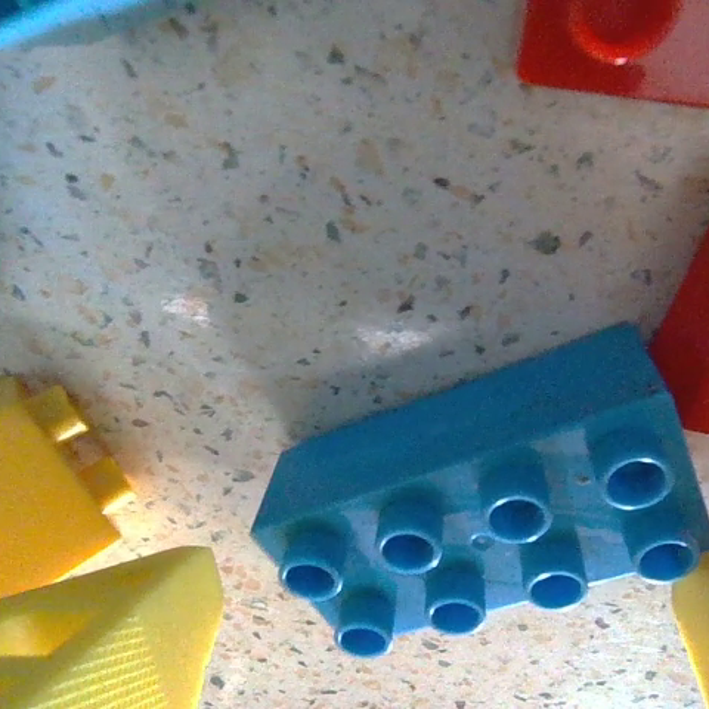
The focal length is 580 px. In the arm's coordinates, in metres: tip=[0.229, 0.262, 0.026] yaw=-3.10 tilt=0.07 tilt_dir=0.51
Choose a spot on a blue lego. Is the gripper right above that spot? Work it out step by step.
Blue lego: pixel (535, 483)
Spot straight below the gripper: (449, 575)
Gap right in the picture ≈ 0.011 m
Gap up in the picture ≈ 0.024 m
Picture right, in the arm's axes = (cos(yaw), sin(yaw)) = (cos(-3.10), sin(-3.10)) = (-0.999, -0.042)
Picture up, in the arm's axes = (-sin(yaw), cos(yaw)) = (0.042, -0.999)
Move = gap right × picture right + gap up × picture up = 0.011 × (-0.999, -0.042) + 0.024 × (0.042, -0.999) = (-0.010, -0.024) m
Target = tip + move = (0.229, 0.262) + (-0.010, -0.024) = (0.219, 0.238) m
Length of the move = √((-0.010)² + (-0.024)²) = 0.026 m
Lined up (within 0.02 m)? 0.026 ≥ 0.02, so no
